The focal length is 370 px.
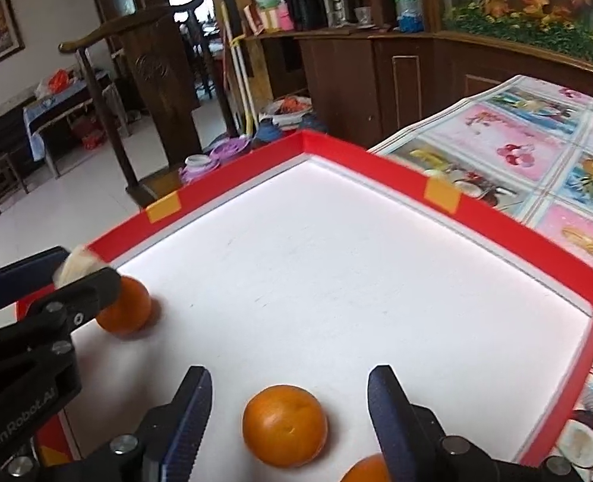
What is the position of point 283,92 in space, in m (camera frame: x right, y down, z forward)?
(-0.075, -0.885, 2.052)

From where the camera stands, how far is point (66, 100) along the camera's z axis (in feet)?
9.184

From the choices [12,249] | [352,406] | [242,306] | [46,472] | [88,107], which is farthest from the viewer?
[88,107]

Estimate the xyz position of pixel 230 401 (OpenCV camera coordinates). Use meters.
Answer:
(-0.030, 0.073, 0.154)

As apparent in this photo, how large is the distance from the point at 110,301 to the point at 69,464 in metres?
0.102

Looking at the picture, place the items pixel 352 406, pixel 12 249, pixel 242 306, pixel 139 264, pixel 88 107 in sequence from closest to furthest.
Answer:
pixel 352 406 → pixel 242 306 → pixel 139 264 → pixel 12 249 → pixel 88 107

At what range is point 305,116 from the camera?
1.653 meters

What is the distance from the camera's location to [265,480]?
0.407ft

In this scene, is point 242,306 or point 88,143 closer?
point 242,306

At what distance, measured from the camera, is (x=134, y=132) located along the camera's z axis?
3.406 metres

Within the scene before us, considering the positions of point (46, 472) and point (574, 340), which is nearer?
point (46, 472)

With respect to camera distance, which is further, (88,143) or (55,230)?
(88,143)

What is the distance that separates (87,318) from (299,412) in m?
0.096

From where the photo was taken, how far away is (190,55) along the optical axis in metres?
3.488

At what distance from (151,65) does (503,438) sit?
114.5 cm

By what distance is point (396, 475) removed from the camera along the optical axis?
0.078 meters

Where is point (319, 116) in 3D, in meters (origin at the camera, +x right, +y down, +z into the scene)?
(0.117, -0.620, 1.740)

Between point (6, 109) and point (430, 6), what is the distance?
4.807 metres

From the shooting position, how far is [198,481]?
0.412 ft

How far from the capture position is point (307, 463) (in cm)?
12.8

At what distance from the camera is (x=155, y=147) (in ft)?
9.322

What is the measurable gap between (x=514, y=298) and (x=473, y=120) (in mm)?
270

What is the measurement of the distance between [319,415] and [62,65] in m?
5.240
